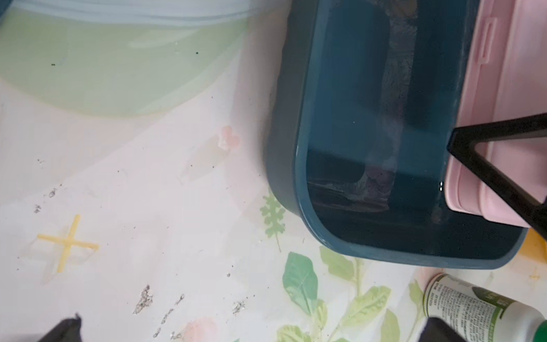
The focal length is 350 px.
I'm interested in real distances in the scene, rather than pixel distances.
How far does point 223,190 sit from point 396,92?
7.17 inches

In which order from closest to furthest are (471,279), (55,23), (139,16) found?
1. (55,23)
2. (139,16)
3. (471,279)

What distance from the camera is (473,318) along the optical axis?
0.318m

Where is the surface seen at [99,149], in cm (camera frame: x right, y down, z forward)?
(-10.5, -1.3, 20.4)

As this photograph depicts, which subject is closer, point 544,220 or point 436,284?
point 544,220

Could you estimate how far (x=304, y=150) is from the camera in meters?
0.194

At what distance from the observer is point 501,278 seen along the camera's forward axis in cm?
42.1

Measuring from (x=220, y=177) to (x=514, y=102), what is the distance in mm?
200

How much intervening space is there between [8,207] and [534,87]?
0.334 meters

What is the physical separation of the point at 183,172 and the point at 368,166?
162 millimetres

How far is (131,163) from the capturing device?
214mm

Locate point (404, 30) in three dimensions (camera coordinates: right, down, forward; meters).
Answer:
(0.120, -0.122, 0.317)

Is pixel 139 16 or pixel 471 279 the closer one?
pixel 139 16

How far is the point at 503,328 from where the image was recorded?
29.9 cm

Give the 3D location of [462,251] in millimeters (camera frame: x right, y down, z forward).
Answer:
(145, 57, 283)

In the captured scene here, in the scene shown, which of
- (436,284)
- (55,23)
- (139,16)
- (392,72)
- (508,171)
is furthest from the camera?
(436,284)

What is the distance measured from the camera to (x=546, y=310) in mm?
476

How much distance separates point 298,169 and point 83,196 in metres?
0.127

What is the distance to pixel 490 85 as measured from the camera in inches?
9.16

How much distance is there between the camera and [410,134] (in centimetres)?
33.0

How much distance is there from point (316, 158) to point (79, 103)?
0.566 feet

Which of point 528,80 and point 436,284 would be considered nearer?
point 528,80

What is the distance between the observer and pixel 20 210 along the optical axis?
0.616ft
